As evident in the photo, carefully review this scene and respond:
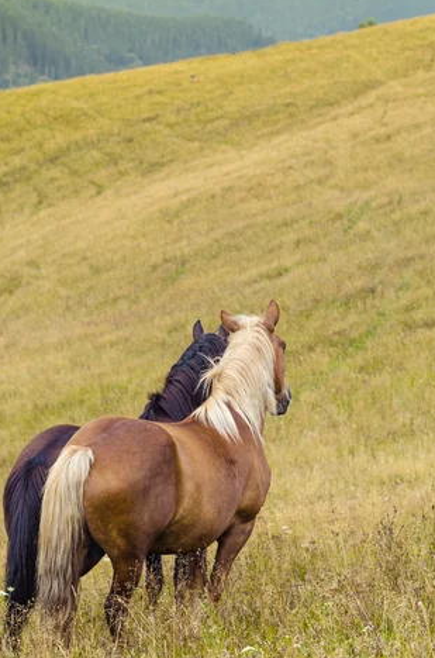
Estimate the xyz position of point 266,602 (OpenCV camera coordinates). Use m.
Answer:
(0.36, 2.01, 12.66)

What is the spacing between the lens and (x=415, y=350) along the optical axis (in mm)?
38086

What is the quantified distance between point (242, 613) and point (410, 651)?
3521 mm

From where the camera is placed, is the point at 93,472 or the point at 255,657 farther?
the point at 93,472

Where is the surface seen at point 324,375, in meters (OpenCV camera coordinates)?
(2.40, 1.04, 38.46)

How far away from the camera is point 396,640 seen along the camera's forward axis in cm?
958

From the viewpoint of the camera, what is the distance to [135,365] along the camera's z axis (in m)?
45.0

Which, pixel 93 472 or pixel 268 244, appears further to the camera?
pixel 268 244

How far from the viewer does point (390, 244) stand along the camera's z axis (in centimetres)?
5450

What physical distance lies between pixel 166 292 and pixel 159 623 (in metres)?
47.6

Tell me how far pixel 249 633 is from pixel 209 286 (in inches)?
1780

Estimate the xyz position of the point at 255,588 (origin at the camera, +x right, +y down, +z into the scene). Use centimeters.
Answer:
(32, 217, 1439)

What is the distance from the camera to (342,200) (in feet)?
223

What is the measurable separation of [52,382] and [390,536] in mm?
32531

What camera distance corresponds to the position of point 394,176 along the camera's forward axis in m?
71.4

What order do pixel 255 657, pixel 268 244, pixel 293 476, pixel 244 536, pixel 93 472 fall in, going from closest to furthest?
pixel 255 657 < pixel 93 472 < pixel 244 536 < pixel 293 476 < pixel 268 244

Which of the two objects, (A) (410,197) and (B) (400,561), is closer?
(B) (400,561)

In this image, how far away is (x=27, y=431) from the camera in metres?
39.6

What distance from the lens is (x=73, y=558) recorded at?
12.4 meters

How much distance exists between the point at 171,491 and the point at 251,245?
171ft

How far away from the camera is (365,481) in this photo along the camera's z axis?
943 inches

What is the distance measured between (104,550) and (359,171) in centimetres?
6363

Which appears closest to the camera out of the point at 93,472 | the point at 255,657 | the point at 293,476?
the point at 255,657
